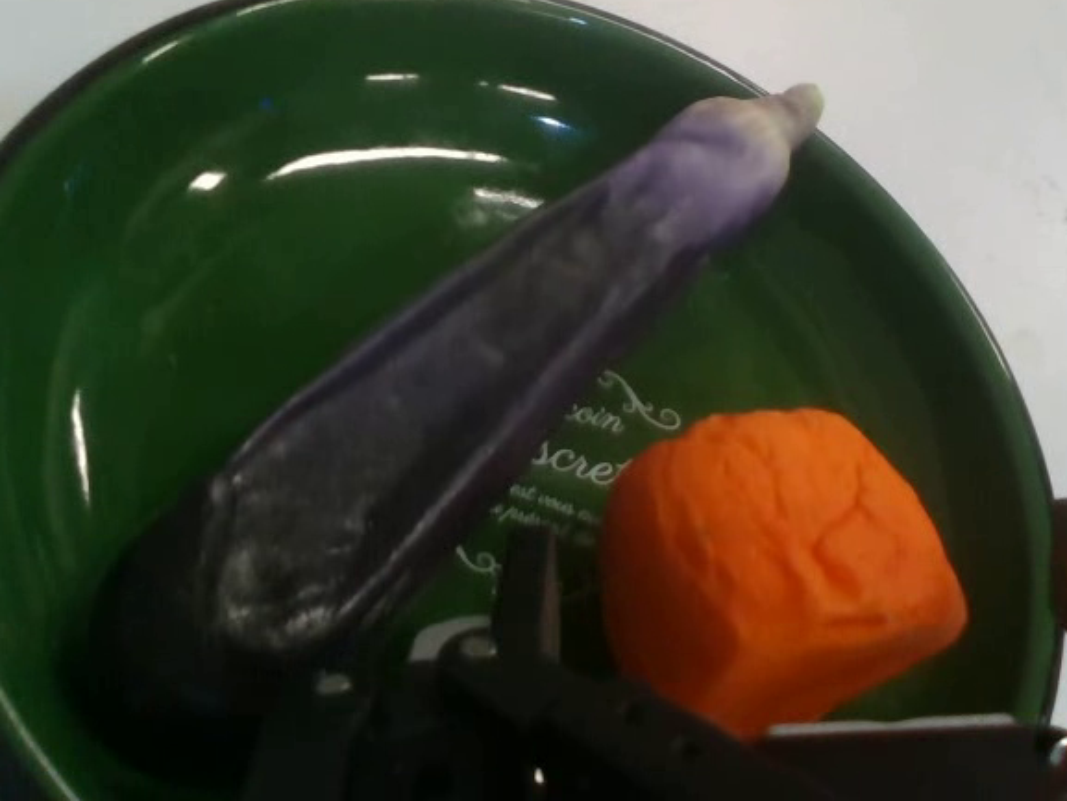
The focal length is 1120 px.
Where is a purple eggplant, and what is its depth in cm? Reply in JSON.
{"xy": [265, 578], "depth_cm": 17.4}
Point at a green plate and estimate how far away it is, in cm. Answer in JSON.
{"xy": [252, 180], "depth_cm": 24.6}
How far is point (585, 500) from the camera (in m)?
0.24
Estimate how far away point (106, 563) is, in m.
0.19
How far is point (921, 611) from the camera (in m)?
0.19
